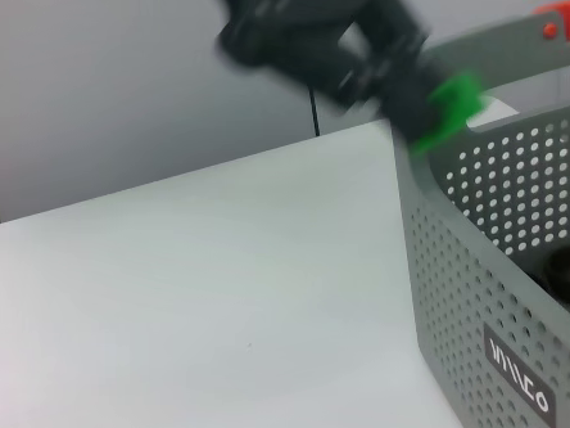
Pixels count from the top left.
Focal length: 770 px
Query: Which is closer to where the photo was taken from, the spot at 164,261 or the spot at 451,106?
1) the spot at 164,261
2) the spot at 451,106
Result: 2
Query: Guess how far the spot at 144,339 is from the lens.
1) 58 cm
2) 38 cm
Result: 1
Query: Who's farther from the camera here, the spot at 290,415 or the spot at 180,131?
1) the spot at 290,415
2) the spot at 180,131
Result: 2
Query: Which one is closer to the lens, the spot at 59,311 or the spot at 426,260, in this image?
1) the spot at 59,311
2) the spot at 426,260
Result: 2
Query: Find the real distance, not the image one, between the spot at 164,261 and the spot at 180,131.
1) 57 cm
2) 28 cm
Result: 2
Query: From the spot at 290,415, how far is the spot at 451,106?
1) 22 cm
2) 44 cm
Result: 1
